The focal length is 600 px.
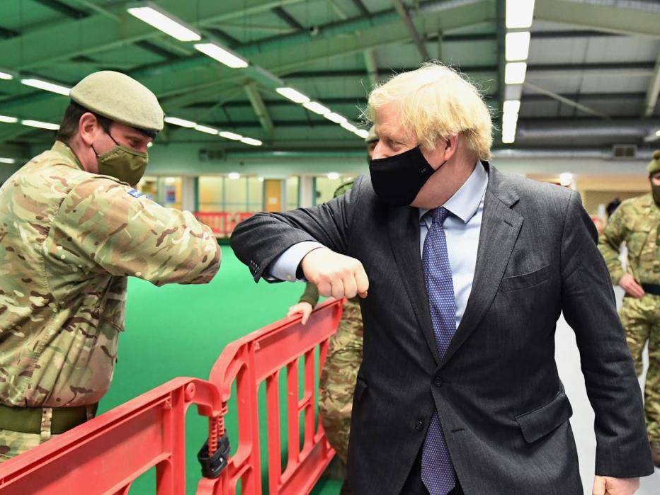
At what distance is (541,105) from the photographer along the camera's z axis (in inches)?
834

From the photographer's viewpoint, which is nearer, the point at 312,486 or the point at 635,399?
the point at 635,399

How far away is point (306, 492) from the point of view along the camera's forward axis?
3286mm

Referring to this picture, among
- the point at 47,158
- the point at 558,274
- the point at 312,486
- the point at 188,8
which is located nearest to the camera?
the point at 558,274

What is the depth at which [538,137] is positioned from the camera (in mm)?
20347

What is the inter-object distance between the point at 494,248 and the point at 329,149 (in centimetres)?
2220

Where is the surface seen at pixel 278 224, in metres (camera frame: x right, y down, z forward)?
(-0.12, -0.06, 1.44)

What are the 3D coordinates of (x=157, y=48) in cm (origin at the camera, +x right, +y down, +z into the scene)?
(-460, -530, 1605)

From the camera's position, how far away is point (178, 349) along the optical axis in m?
6.53

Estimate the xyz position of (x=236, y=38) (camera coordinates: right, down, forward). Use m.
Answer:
(-2.38, -5.30, 15.27)

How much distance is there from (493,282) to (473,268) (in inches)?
3.3

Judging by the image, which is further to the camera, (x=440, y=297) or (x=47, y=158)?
(x=47, y=158)

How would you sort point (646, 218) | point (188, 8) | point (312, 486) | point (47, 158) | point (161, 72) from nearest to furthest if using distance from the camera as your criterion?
point (47, 158)
point (312, 486)
point (646, 218)
point (188, 8)
point (161, 72)

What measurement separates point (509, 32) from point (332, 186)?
19.6m

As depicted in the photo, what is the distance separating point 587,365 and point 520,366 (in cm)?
23

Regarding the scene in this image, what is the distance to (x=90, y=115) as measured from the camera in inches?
71.7

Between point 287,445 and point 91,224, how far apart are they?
2.75m

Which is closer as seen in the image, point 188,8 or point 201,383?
point 201,383

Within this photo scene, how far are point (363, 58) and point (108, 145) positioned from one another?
18.3 meters

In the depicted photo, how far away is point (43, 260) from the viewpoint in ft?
5.38

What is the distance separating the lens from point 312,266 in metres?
1.27

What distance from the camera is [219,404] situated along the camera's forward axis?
6.70ft

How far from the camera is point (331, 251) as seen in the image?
1315mm
